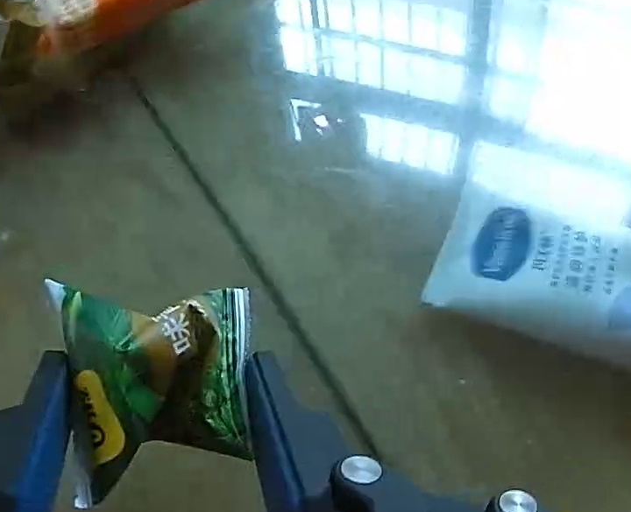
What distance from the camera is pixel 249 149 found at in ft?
0.709

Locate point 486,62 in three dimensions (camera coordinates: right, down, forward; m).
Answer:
(0.084, -0.086, 0.231)

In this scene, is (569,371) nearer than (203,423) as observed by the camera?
No

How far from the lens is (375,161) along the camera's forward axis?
8.12 inches

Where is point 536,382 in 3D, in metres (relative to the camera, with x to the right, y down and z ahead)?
(0.071, 0.038, 0.154)

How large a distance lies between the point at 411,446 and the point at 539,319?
54 millimetres

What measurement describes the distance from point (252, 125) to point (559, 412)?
0.533 ft

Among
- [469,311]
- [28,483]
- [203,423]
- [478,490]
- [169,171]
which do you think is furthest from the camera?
[169,171]

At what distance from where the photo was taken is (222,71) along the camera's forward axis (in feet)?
0.804

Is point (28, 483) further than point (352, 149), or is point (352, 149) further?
point (352, 149)

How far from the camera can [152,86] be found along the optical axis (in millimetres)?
246

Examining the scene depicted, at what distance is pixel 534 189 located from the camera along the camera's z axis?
0.186 meters

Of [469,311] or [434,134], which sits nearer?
[469,311]

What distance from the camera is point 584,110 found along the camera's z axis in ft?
0.684

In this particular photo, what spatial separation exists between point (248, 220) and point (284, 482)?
0.127 meters

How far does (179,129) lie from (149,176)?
2.8cm

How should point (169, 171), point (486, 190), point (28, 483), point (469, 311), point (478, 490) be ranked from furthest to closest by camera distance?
point (169, 171), point (486, 190), point (469, 311), point (478, 490), point (28, 483)

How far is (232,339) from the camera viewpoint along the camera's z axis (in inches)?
4.55

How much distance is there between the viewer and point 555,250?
0.546ft

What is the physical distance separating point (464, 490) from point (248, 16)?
0.797ft

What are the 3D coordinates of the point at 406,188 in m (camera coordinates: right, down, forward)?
(0.034, -0.024, 0.198)

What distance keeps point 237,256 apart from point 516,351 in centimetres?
10.1

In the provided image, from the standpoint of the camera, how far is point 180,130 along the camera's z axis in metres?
0.226
